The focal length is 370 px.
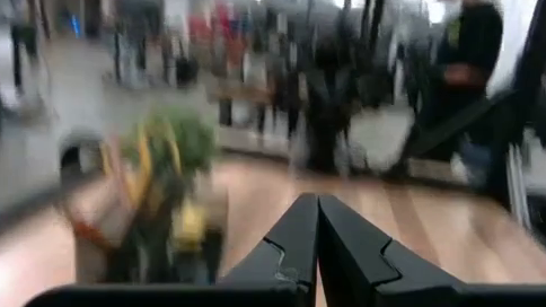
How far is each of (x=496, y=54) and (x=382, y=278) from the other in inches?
72.53

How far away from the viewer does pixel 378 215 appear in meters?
0.616

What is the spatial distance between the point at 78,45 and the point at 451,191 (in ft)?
15.538

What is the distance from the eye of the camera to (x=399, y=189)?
75.0 cm

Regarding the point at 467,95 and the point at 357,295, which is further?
the point at 467,95

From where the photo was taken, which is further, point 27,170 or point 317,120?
point 27,170

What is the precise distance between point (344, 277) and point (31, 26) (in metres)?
4.666

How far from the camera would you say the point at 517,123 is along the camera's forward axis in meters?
0.676

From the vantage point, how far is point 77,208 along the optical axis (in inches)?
20.70

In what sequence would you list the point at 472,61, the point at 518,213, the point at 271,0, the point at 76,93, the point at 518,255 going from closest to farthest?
the point at 518,255
the point at 518,213
the point at 472,61
the point at 271,0
the point at 76,93

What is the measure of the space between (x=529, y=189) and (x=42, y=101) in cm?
450.2

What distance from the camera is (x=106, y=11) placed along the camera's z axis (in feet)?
13.998

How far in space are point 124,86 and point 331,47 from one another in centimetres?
434.7

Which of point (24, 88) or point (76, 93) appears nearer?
point (24, 88)

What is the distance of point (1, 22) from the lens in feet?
11.603

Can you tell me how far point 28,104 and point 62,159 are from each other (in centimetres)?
386.8

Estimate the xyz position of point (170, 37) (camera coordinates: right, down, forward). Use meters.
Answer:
(-1.150, -1.310, 4.165)

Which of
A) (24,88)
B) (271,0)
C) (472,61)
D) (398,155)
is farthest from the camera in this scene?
(24,88)

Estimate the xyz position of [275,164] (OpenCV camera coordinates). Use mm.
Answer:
(7, 23, 803)

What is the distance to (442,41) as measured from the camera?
1668 millimetres

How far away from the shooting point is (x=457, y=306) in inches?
1.43

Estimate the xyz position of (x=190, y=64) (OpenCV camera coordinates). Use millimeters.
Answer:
(-944, -1015, 4215)

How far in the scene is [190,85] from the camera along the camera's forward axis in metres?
4.313
